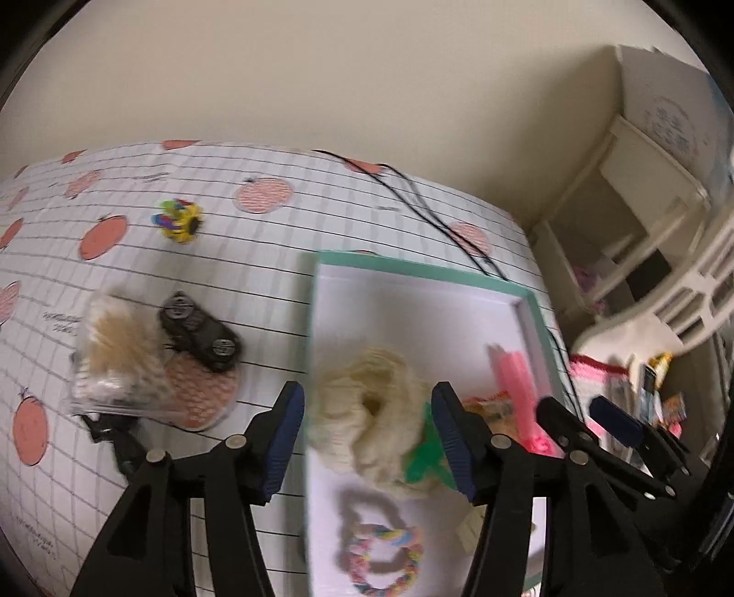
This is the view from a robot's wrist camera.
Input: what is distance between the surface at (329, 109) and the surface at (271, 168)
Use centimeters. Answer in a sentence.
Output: A straight line from the surface at (329, 109) to the surface at (271, 168) would be 13.7 centimeters long.
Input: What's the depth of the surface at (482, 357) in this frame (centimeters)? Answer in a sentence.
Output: The distance from the camera to the surface at (482, 357) is 24.2 centimeters.
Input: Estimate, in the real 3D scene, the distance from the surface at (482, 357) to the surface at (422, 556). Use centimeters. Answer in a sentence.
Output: Taking depth into account, the surface at (482, 357) and the surface at (422, 556) are 17.9 centimeters apart.
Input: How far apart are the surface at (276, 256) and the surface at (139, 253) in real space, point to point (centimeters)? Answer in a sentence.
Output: The distance separating the surface at (276, 256) and the surface at (139, 253) is roughly 14.3 centimeters.
